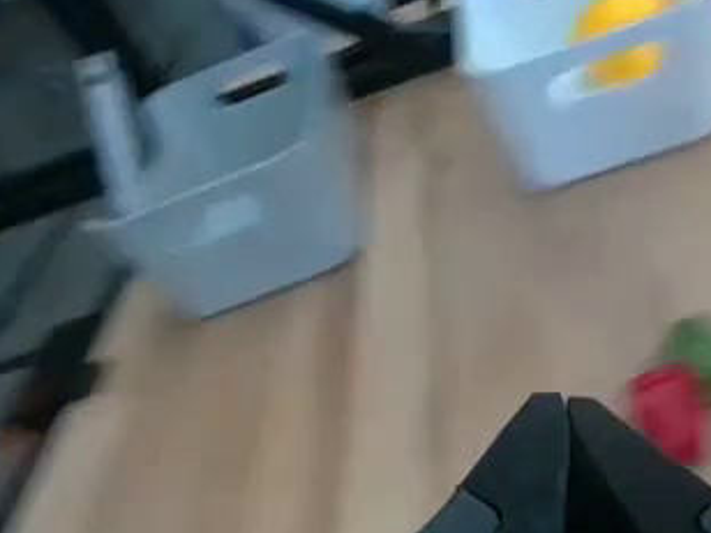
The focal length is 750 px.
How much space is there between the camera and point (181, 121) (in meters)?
0.581

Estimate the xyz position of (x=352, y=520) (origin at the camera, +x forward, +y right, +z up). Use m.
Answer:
(0.305, 0.000, -0.103)

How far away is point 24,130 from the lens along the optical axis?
3.841 meters

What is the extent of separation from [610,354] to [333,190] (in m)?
0.194

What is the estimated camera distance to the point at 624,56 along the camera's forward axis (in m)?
0.367

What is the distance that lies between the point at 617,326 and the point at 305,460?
0.153 m

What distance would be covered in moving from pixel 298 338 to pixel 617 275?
0.576 ft

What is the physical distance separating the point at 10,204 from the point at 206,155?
26.0 cm

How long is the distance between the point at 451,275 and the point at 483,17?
0.199m

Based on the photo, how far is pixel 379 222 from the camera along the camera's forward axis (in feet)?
1.556

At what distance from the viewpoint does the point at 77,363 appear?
1.622 ft

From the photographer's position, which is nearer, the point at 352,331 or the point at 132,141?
the point at 352,331

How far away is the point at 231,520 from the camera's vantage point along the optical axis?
0.337 metres

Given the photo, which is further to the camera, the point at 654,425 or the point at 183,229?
the point at 183,229

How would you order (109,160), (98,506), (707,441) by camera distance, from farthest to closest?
(109,160), (98,506), (707,441)

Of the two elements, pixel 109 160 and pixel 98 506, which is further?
pixel 109 160

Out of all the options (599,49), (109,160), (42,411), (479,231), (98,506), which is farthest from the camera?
(109,160)

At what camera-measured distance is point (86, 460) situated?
16.53 inches

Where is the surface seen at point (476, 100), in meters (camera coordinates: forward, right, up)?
(0.548, 0.091, 0.122)

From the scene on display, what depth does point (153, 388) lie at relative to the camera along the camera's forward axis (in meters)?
0.445

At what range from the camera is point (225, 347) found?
0.443m

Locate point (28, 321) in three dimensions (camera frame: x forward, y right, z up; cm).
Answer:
(272.4, -106.1, -19.0)

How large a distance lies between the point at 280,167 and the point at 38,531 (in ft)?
0.704
